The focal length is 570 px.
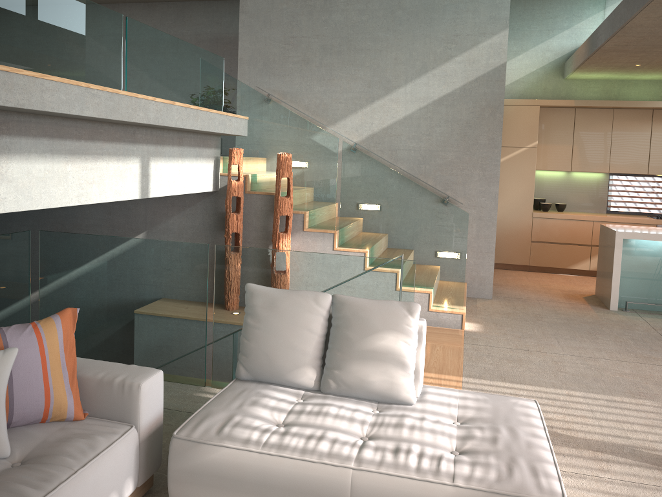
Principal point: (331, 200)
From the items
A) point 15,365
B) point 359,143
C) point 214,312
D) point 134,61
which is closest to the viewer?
point 15,365

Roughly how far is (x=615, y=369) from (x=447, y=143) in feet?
10.3

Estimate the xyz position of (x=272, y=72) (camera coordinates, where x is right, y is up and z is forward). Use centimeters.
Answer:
(-74, 162, 723)

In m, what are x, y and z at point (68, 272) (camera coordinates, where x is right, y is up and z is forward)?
(-1.88, -0.52, 4.09)

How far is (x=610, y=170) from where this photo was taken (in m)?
8.45

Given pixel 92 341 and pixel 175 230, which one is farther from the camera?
pixel 175 230

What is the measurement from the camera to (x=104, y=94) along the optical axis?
357 cm

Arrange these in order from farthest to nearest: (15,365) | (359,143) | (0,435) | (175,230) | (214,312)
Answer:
(359,143)
(175,230)
(214,312)
(15,365)
(0,435)

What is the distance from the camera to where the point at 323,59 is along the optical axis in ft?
23.2

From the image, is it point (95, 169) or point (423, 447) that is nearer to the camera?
point (423, 447)

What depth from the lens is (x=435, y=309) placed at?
5.51m

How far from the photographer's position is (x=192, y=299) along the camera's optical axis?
152 inches

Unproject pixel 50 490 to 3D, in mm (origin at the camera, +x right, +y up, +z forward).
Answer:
(-975, -1007, 1988)

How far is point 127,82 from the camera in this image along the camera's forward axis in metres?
4.14

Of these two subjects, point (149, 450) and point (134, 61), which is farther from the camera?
point (134, 61)

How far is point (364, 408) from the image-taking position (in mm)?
2772

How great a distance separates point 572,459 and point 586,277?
5.72 m

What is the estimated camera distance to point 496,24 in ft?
21.5

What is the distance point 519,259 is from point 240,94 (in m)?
5.05

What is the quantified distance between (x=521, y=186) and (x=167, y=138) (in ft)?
18.4

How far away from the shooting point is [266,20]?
23.7 ft

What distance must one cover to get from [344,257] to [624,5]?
12.8 ft

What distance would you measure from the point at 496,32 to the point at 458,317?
331cm
